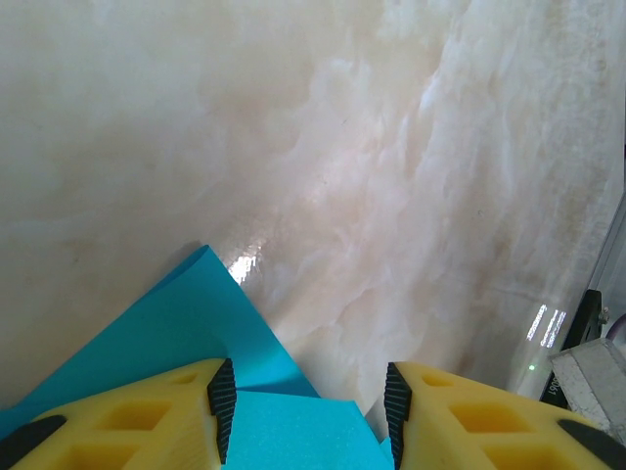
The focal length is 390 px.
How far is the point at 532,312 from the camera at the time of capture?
0.849 feet

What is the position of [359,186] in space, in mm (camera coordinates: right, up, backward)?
(17, 16, -121)

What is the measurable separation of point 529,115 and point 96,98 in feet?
0.703

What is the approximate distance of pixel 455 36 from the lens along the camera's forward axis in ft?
0.480

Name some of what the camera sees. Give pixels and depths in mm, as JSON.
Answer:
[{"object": "paper", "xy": [186, 323], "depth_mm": 84}]

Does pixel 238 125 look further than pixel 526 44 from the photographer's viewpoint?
No

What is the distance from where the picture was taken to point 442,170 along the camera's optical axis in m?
0.154

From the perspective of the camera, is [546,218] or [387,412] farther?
[546,218]

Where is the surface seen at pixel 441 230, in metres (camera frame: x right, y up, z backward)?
(0.056, 0.003, -0.160)

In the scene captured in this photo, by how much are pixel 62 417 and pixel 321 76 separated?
9.5 cm

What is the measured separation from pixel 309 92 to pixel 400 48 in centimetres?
4.4

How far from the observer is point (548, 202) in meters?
0.248

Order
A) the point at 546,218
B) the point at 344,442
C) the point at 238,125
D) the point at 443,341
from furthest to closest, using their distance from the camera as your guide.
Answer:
the point at 546,218, the point at 443,341, the point at 344,442, the point at 238,125

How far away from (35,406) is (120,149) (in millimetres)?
50

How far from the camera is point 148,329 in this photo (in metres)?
0.079

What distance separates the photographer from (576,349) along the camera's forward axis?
150mm

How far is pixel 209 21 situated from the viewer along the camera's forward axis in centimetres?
8.1

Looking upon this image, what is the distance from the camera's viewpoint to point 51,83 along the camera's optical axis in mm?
64
